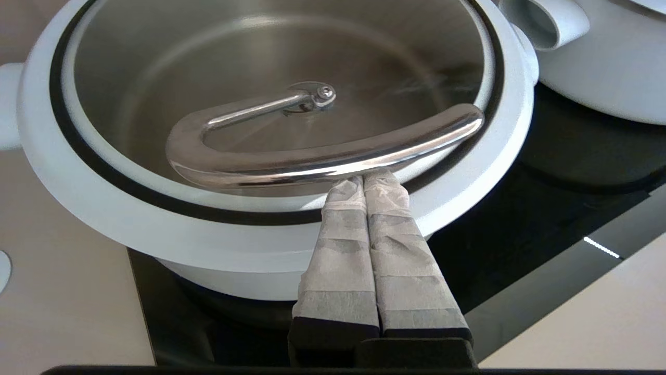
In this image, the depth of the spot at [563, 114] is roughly 39 centimeters.
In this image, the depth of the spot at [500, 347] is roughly 26 centimeters.
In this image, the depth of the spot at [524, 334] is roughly 26 centimeters.
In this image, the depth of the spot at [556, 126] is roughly 38 centimeters.
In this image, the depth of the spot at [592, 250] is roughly 30 centimeters.
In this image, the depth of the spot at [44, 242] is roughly 28 centimeters.
